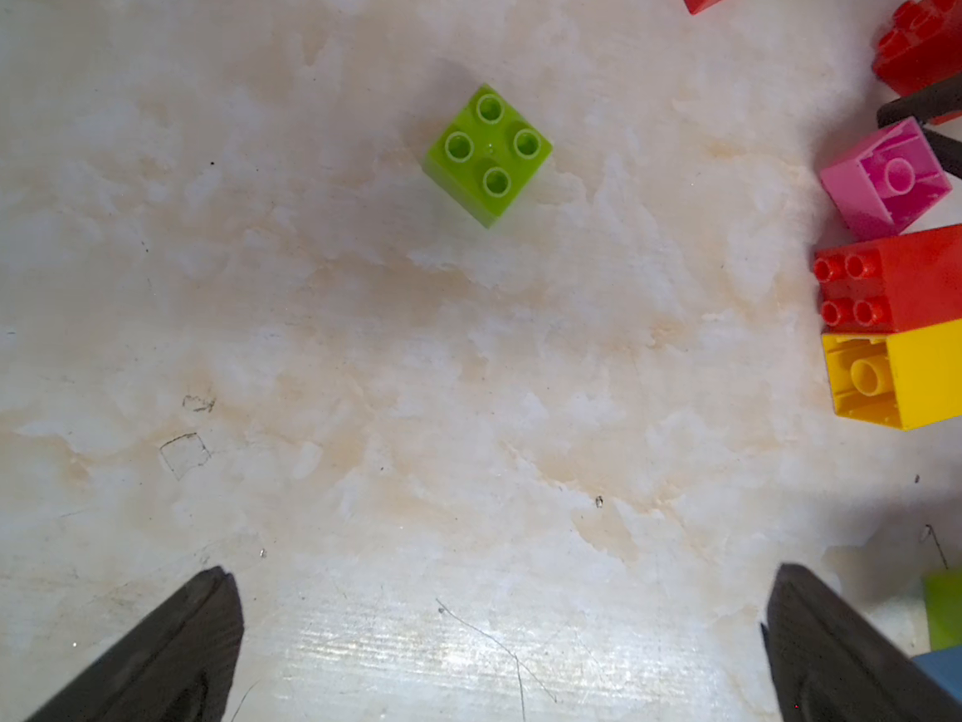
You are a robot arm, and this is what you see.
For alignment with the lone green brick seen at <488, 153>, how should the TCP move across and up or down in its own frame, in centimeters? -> left: 0.2 centimeters and up: 4.2 centimeters
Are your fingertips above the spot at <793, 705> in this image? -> yes
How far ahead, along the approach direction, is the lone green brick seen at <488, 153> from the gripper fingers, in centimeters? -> 12.2 centimeters
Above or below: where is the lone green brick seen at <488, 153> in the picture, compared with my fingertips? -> above
